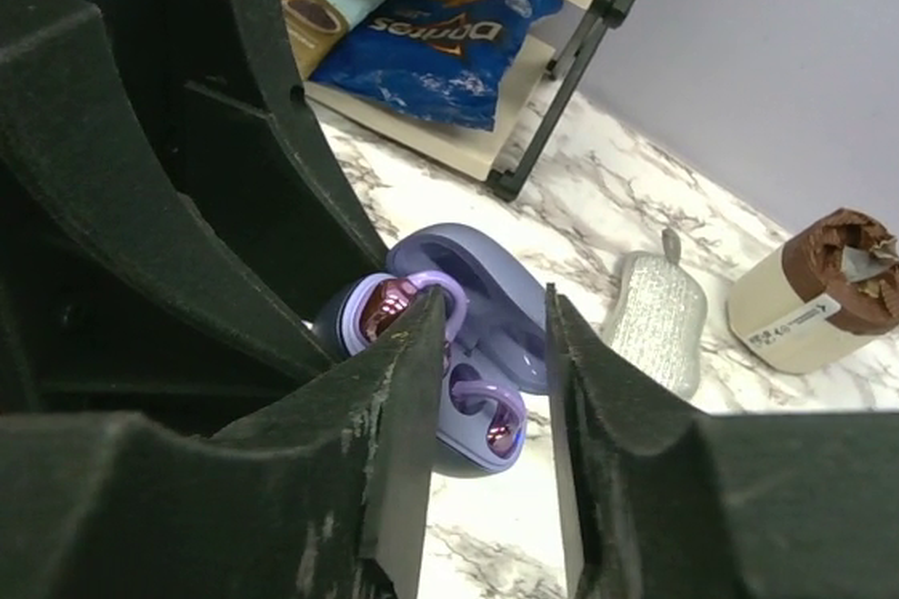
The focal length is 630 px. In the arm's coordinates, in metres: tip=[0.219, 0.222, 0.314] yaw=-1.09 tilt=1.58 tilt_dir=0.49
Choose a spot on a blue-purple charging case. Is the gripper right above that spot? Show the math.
Blue-purple charging case: at (500, 341)
Spot straight below the gripper: (489, 311)
Offset right in the image: about 0.009 m
Offset up in the image: about 0.002 m
Image right, in the arm's axes = (cos(yaw), sin(yaw)) = (cos(-1.09), sin(-1.09)) = (0.462, -0.887)
Image up, in the arm's axes = (-sin(yaw), cos(yaw)) = (0.887, 0.462)
Move = offset right * image right + offset up * image up = 0.009 * (0.462, -0.887) + 0.002 * (0.887, 0.462) = (0.006, -0.007) m
New position = tip + move = (0.219, 0.222) + (0.006, -0.007) = (0.225, 0.215) m
Length of the move = sqrt(0.006^2 + (-0.007)^2) = 0.009 m
Lined up (within 0.02 m)? 0.009 < 0.02, so yes
